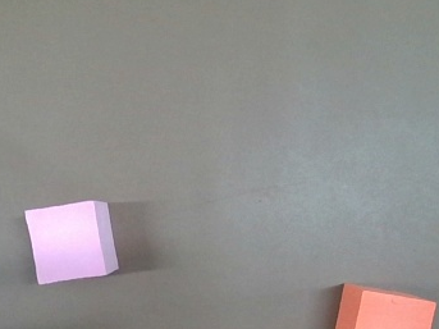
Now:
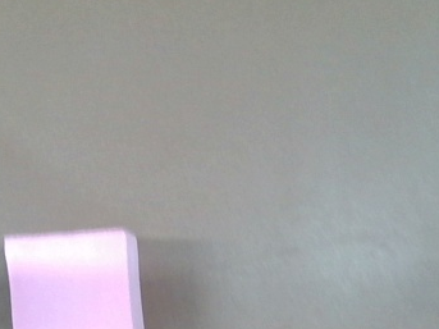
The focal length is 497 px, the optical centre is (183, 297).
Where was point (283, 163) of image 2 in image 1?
[197, 146]
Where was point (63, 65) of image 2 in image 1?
[50, 94]
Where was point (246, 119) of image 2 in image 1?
[171, 119]
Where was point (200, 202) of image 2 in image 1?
[146, 176]
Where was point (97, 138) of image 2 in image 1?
[77, 140]
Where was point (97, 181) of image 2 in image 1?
[79, 168]
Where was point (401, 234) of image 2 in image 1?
[278, 186]
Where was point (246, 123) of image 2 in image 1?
[171, 121]
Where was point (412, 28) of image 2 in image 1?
[277, 46]
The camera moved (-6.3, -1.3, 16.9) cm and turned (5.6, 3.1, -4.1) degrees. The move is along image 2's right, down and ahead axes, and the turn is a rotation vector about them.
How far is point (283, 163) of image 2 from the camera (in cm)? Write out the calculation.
Same point in image 1: (197, 146)
Lens distortion: small
With the camera's turn undone = (197, 146) rotated by (-5.6, -3.1, 4.1) degrees = (179, 198)
Disparity in x = 179 − 283 = -104 px
Pixels from centre = 179 − 183 = -4 px
Depth = (focal length × move right − pixels from centre × move ahead) ÷ disparity = (497 × (-6.3) − (-4) × 16.9) ÷ (-104) = (-3131.1 − (-67.6)) ÷ (-104) = -3063.5 ÷ (-104) = 29.5 cm
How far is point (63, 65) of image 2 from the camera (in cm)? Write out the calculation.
Same point in image 1: (50, 94)
Lens distortion: small
With the camera's turn undone = (50, 94) rotated by (-5.6, -3.1, 4.1) degrees = (39, 136)
Disparity in y = 136 − 65 = 71 px
Pixels from centre = 136 − 297 = -161 px
Depth = (focal length × move down − pixels from centre × move ahead) ÷ disparity = (497 × (-1.3) − (-161) × 16.9) ÷ 71 = (-646.1 − (-2720.9)) ÷ 71 = 2074.8 ÷ 71 = 29.2 cm
